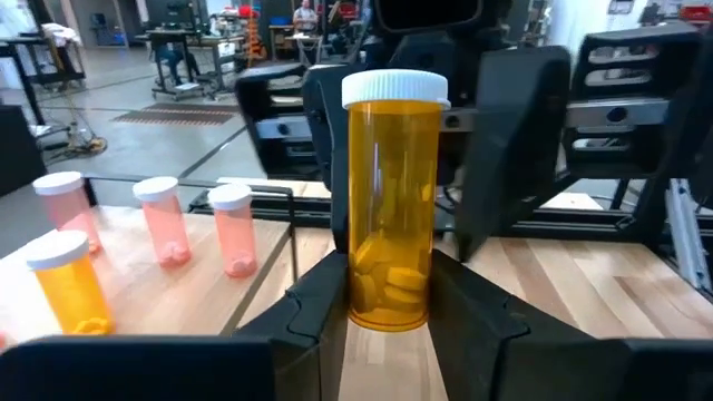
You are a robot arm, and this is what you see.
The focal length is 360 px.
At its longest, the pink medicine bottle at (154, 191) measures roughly 6.6 cm.
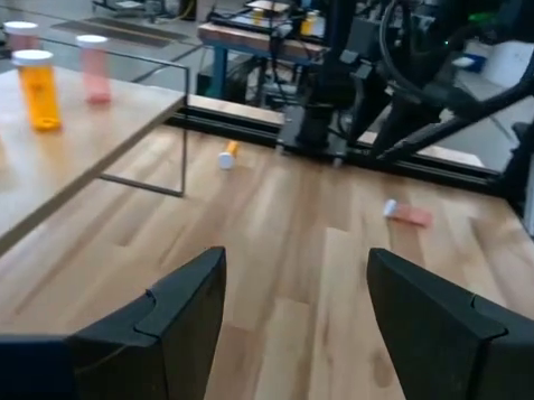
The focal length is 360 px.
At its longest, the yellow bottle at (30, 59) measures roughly 6.3 cm.
